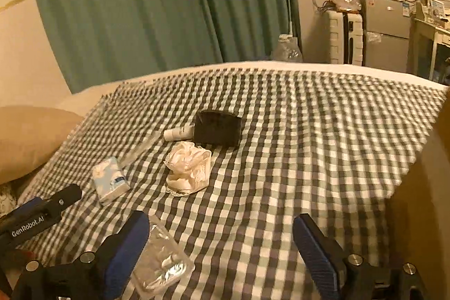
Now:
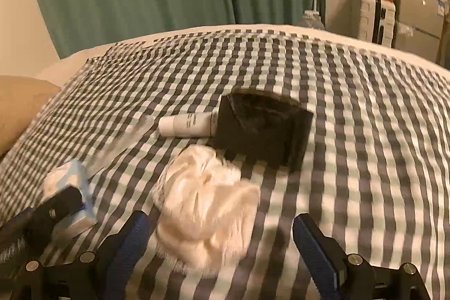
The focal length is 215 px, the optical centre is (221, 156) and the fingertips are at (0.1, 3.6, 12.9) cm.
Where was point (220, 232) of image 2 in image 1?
[194, 171]
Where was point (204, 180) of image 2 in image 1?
[188, 153]
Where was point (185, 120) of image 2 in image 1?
[178, 130]
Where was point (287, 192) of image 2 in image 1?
[231, 158]
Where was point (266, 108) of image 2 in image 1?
[217, 118]
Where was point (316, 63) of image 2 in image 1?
[259, 88]
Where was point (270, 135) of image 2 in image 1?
[220, 131]
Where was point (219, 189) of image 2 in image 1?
[194, 154]
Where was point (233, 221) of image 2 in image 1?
[200, 165]
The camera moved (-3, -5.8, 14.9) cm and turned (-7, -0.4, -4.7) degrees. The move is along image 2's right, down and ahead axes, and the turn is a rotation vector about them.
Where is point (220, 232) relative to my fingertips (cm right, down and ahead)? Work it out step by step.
In image 1: (194, 171)
Lens distortion: small
Without the rotation = (194, 171) rotated by (7, 0.4, 4.7) degrees = (195, 143)
Disparity in y = 143 − 232 = -89 px
Pixels from centre = 143 − 156 = -13 px
Depth = (focal length × move down − pixels from centre × move ahead) ÷ disparity = (215 × (-5.8) − (-13) × 14.9) ÷ (-89) = (-1247 − (-193.7)) ÷ (-89) = -1053.3 ÷ (-89) = 11.8 cm
Right of the camera ≈ -0.1 cm
Down from the camera ≈ 4.4 cm
From the fingertips = (right, down, depth) − fingertips = (-0.1, 4.4, 11.8) − (0.1, 3.6, 12.9) = (-0.2, 0.8, -1.1) cm
If I closed now, would that point be between the fingertips? yes
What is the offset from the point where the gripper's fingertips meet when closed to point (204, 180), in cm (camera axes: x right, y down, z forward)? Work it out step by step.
In image 1: (188, 153)
Lens distortion: small
Without the rotation = (188, 153) rotated by (7, 0.4, 4.7) degrees = (191, 124)
Disparity in y = 124 − 180 = -56 px
Pixels from centre = 124 − 156 = -32 px
Depth = (focal length × move down − pixels from centre × move ahead) ÷ disparity = (215 × (-5.8) − (-32) × 14.9) ÷ (-56) = (-1247 − (-476.8)) ÷ (-56) = -770.2 ÷ (-56) = 13.8 cm
Right of the camera = (x − centre x) × depth ÷ focal length = (204 − 221) × 13.8 ÷ 215 = -1.1 cm
Down from the camera = (y − centre y) × depth ÷ focal length = (180 − 156) × 13.8 ÷ 215 = 1.5 cm
From the fingertips = (right, down, depth) − fingertips = (-1.1, 1.5, 13.8) − (0.1, 3.6, 12.9) = (-1.2, -2.1, 0.9) cm
If I closed now, would that point be between the fingertips? maybe
